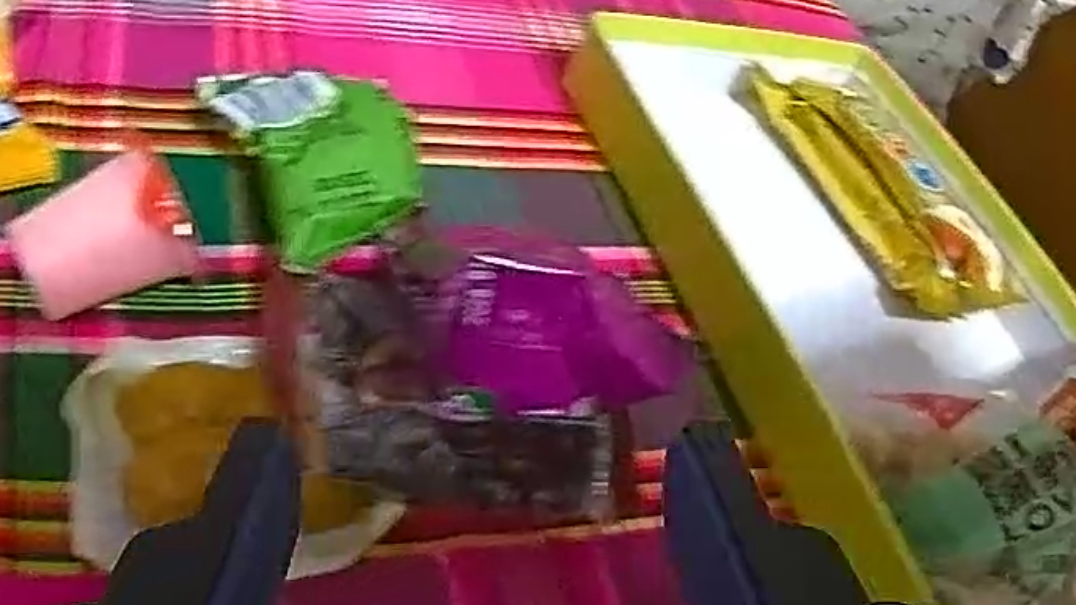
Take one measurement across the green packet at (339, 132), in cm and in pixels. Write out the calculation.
Actual size: about 4.4 cm
Opposite edges: (261, 173), (399, 102)
Size in pixels = sqrt((399 - 261)^2 + (173 - 102)^2) = 155 px
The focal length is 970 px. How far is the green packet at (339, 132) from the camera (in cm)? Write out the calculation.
Depth = focal length * actual size / size in pixels = 970 * 4.4 / 155 = 27.5 cm
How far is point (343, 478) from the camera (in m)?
0.199
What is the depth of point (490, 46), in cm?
38.3
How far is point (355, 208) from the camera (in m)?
0.252
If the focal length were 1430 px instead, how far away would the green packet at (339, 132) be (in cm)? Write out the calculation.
Depth = focal length * actual size / size in pixels = 1430 * 4.4 / 155 = 40.6 cm
